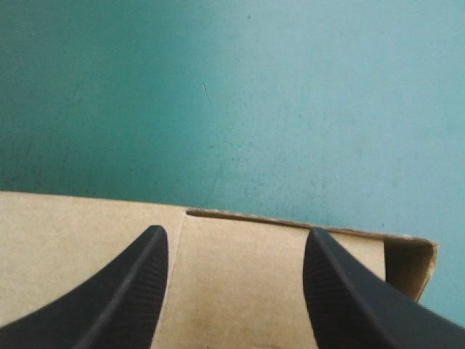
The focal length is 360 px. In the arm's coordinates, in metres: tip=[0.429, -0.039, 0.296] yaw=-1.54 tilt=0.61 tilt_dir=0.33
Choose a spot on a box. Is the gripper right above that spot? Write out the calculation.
Box: pixel (235, 294)
Where the gripper would land: (255, 248)
Gap right in the image ≈ -0.009 m
Gap up in the image ≈ -0.020 m
Image right, in the arm's axes = (cos(yaw), sin(yaw)) = (cos(-1.54), sin(-1.54)) = (0.031, -1.000)
Image up, in the arm's axes = (-sin(yaw), cos(yaw)) = (1.000, 0.031)
Move = gap right × image right + gap up × image up = -0.009 × (0.031, -1.000) + (-0.020) × (1.000, 0.031) = (-0.020, 0.008) m
Target = tip + move = (0.429, -0.039) + (-0.020, 0.008) = (0.409, -0.031) m
Distance to move = √((-0.020)² + 0.008²) = 0.022 m
Lined up (within 0.02 m)? 0.022 ≥ 0.02, so no
